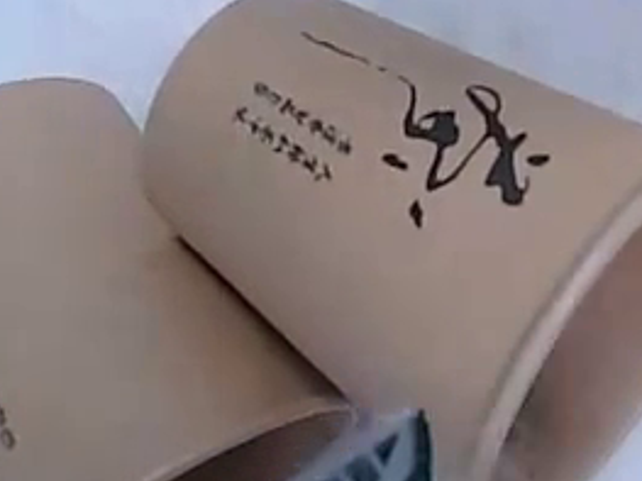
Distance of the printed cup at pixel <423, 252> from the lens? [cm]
15.4 centimeters
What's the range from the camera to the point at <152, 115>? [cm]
19.3 centimeters
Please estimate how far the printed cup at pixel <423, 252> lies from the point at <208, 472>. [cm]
12.0 centimeters
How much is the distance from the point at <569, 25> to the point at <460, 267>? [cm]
7.7 centimeters
